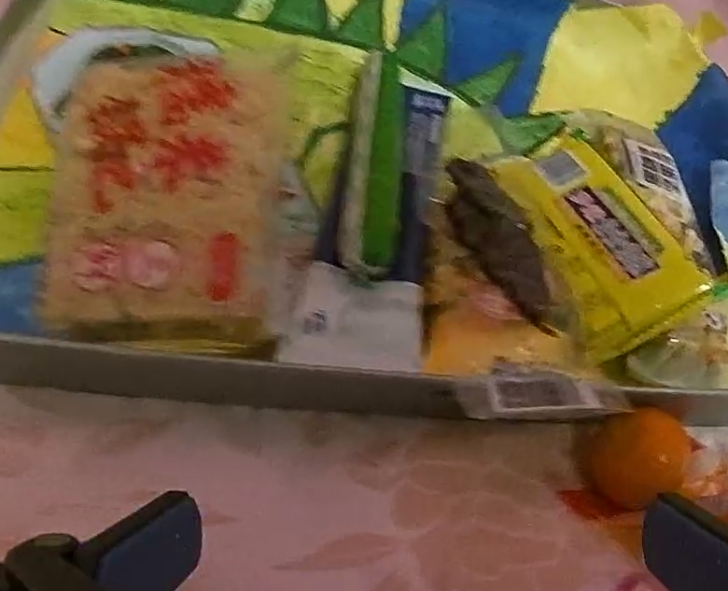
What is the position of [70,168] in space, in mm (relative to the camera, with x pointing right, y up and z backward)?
(-95, 41, -207)

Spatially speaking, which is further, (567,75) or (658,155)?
(567,75)

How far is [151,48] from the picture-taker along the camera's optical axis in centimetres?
26.2

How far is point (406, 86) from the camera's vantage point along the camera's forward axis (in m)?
0.311

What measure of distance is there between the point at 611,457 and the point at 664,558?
85 mm

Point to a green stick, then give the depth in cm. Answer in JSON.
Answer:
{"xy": [377, 169], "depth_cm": 24.2}

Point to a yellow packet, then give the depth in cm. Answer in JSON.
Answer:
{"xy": [615, 234], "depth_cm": 23.6}

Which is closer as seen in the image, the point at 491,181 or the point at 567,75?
the point at 491,181

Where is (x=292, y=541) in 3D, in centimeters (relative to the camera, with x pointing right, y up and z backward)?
(-2.0, -6.5, -17.5)

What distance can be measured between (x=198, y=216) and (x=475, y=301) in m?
0.089

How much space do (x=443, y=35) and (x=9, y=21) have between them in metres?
0.210

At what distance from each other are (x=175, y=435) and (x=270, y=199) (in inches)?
2.95

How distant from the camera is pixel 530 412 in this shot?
0.186 meters

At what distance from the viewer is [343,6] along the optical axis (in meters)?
0.330

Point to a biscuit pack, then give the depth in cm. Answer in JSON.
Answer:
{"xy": [162, 188], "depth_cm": 20.5}

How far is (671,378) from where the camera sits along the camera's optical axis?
219 millimetres

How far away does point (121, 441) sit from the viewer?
0.618 ft

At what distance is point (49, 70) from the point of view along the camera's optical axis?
0.253 m

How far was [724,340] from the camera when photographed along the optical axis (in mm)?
231

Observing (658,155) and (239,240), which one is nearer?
(239,240)
